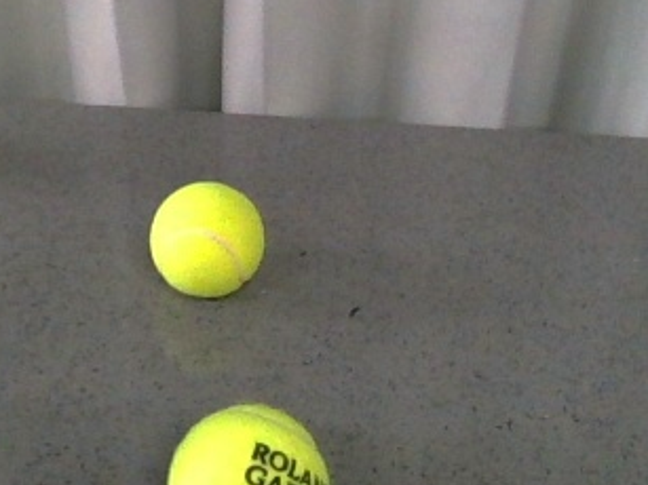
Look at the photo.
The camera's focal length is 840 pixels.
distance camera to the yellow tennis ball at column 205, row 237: 47 centimetres
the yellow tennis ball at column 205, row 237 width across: 6 centimetres
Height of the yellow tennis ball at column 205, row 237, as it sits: 6 centimetres
